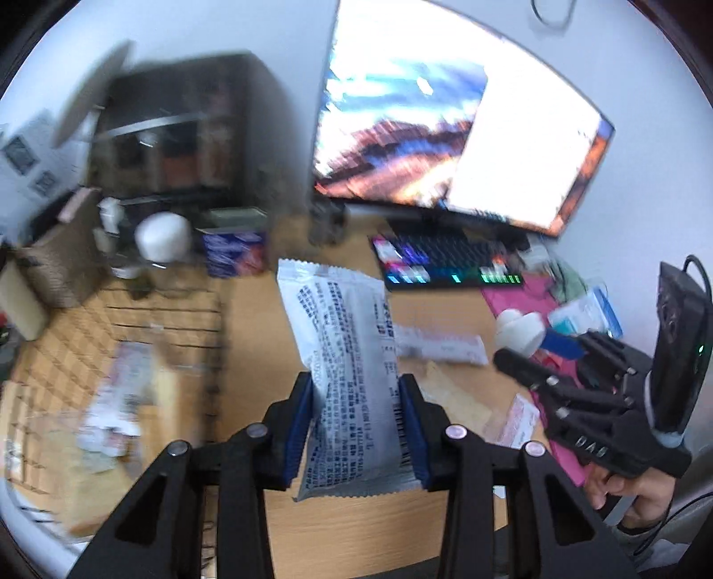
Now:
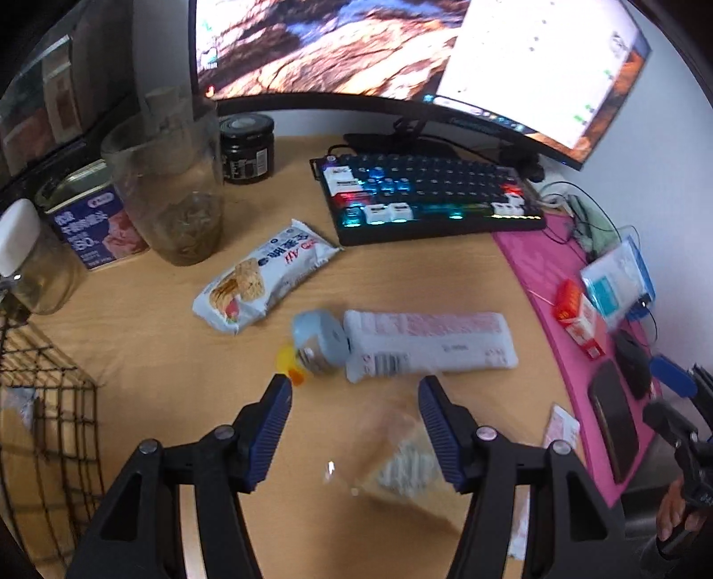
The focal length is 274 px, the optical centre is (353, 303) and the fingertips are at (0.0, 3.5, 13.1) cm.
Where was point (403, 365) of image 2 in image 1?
[418, 353]
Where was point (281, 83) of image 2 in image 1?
[361, 191]
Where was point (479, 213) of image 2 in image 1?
[472, 278]
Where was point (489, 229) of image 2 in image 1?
[479, 287]
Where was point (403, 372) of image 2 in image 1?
[417, 356]
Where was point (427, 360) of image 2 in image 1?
[431, 352]
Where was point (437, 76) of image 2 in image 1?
[447, 191]
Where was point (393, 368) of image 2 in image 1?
[412, 353]
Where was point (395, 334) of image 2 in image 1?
[414, 337]
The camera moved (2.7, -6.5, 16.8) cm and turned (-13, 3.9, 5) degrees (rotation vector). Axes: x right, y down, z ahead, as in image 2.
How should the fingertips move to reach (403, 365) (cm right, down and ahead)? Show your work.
Same point in image 1: (418, 353)
Lens distortion: small
Without the rotation = (418, 353) rotated by (13, -3.9, -5) degrees = (399, 285)
Shift in y = 285 − 365 = -80 px
Pixels from centre = 285 − 303 = -18 px
Depth = (focal length × move down − pixels from centre × move ahead) ÷ shift = (274 × (-6.5) − (-18) × 16.8) ÷ (-80) = (-1781 − (-302.4)) ÷ (-80) = -1478.6 ÷ (-80) = 18.5 cm
Right of the camera ≈ 3.5 cm
Down from the camera ≈ 4.3 cm
From the fingertips = (right, down, depth) − fingertips = (3.5, 4.3, 18.5) − (0.0, 3.5, 13.1) = (3.5, 0.8, 5.4) cm
Between the fingers? no
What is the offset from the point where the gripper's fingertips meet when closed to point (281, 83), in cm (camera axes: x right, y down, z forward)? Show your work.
Same point in image 1: (361, 191)
Lens distortion: too large to triangulate
Depth ≈ 16.1 cm
Right of the camera ≈ -5.7 cm
Down from the camera ≈ -17.5 cm
From the fingertips = (right, down, depth) − fingertips = (-5.7, -17.5, 16.1) − (0.0, 3.5, 13.1) = (-5.7, -21.0, 3.0) cm
Between the fingers? no
